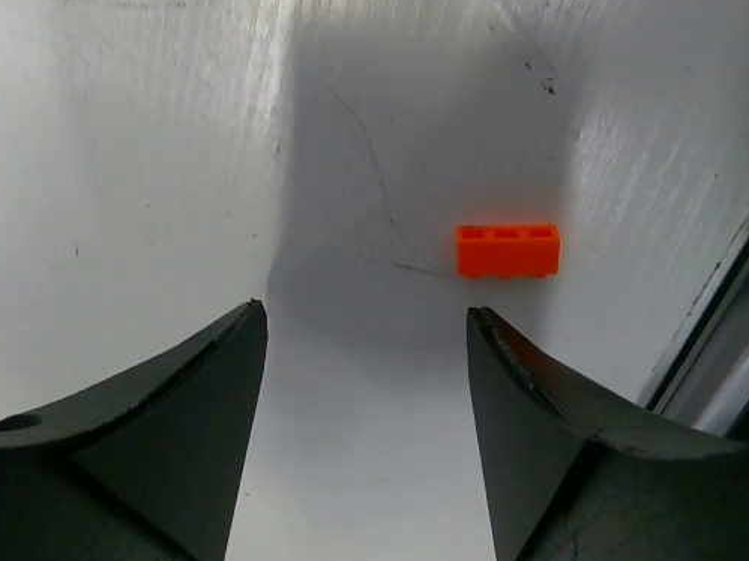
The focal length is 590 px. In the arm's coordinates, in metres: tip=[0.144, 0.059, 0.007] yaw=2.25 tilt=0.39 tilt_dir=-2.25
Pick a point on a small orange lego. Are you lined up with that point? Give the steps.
Small orange lego: pixel (499, 252)
Going straight down, the gripper lands at: (368, 302)
Error right in the image ≈ 0.032 m
Error up in the image ≈ 0.019 m
Image right, in the arm's axes = (cos(yaw), sin(yaw)) = (cos(2.25), sin(2.25)) = (-0.628, 0.778)
Image up, in the arm's axes = (-sin(yaw), cos(yaw)) = (-0.778, -0.628)
Move = error right × image right + error up × image up = 0.032 × (-0.628, 0.778) + 0.019 × (-0.778, -0.628) = (-0.035, 0.013) m
Target = tip + move = (0.144, 0.059) + (-0.035, 0.013) = (0.109, 0.072) m
Length of the move = √((-0.035)² + 0.013²) = 0.037 m
Lined up (within 0.02 m)? 0.037 ≥ 0.02, so no
